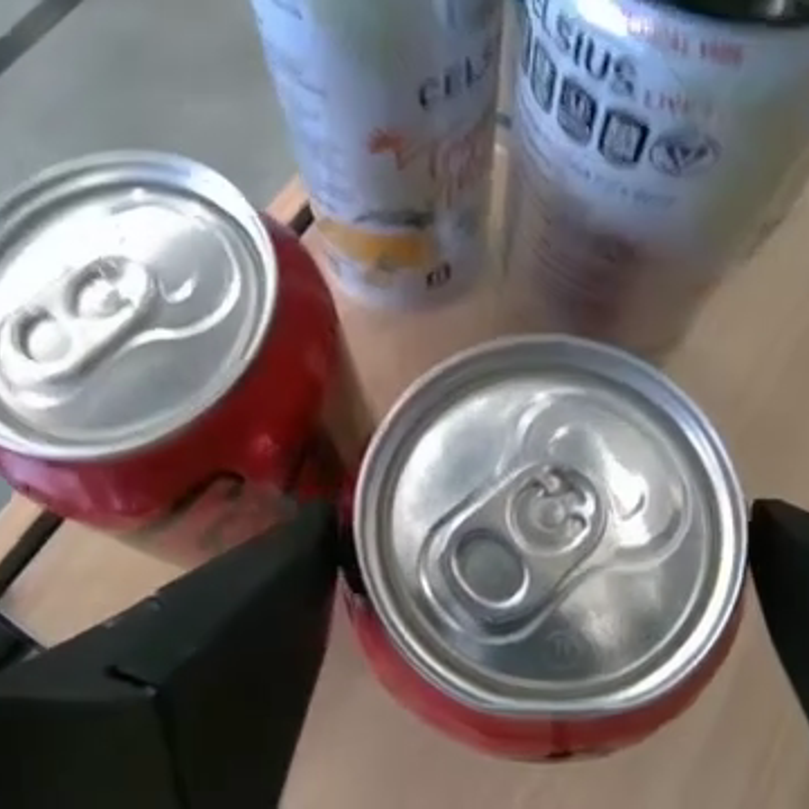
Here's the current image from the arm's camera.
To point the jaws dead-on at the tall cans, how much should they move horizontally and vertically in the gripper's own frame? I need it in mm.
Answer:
right by 18; up by 60
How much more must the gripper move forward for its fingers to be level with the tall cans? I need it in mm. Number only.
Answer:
16
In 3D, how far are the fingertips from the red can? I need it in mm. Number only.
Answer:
20
